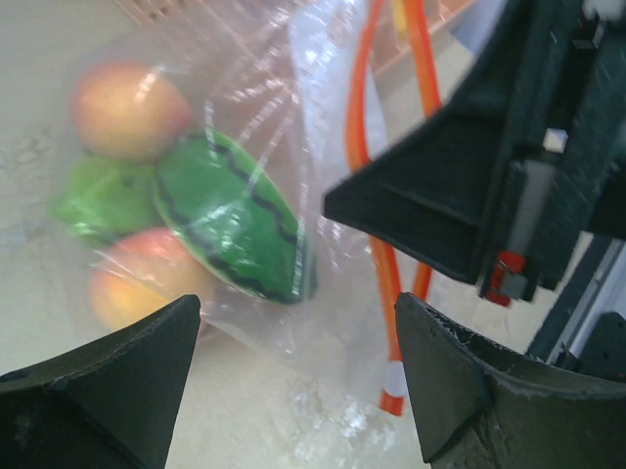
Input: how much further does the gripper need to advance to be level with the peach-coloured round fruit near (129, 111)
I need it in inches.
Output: 5.7 in.
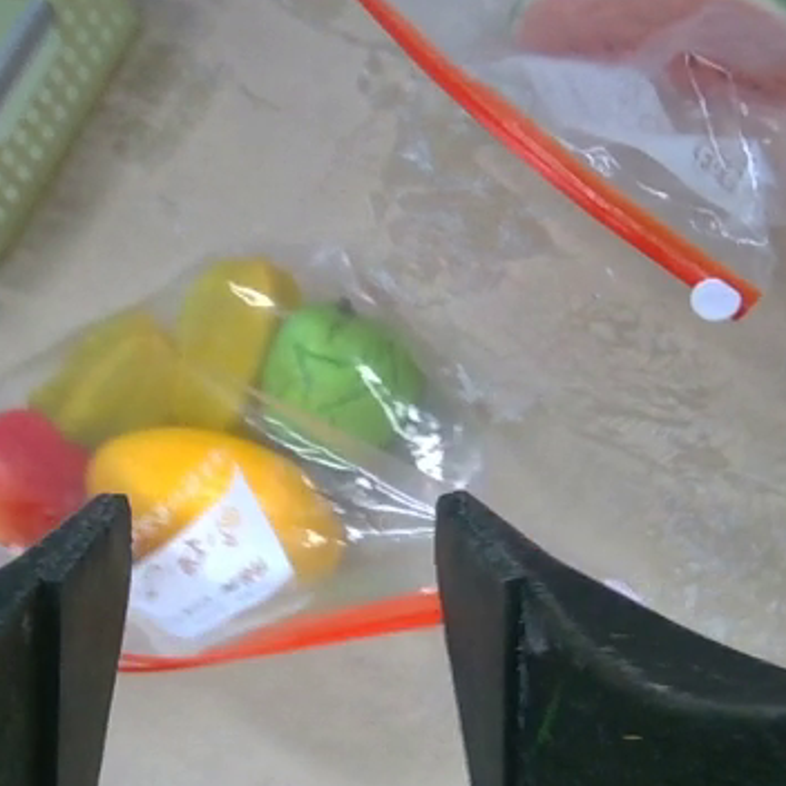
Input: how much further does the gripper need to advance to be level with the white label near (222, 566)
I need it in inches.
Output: 2.7 in.
